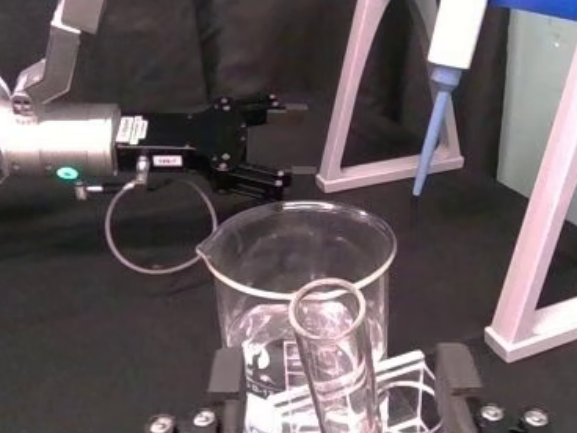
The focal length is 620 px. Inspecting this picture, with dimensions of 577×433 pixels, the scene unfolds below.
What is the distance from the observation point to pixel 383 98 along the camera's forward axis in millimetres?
987

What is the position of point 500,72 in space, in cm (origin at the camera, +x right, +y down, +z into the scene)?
(33.3, -22.5, 95.1)

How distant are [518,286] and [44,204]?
0.47 m

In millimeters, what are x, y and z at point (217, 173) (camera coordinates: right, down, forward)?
(-51, -32, 447)

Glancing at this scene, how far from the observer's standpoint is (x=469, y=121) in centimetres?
99.6

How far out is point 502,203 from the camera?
1.954ft

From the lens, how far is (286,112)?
1.668 ft

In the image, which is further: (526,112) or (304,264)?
(526,112)

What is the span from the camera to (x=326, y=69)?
0.95 metres

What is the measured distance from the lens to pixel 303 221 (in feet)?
1.13

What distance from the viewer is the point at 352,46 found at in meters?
0.58

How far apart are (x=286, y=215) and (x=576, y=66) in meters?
0.18

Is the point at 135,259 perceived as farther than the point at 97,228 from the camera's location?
No

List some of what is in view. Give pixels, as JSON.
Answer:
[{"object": "test tube", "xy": [336, 386]}]

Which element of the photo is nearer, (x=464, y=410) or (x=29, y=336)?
(x=464, y=410)

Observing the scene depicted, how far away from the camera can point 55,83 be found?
16.32 inches

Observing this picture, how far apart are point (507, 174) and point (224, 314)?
86.0cm

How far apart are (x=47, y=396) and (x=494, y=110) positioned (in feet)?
2.66
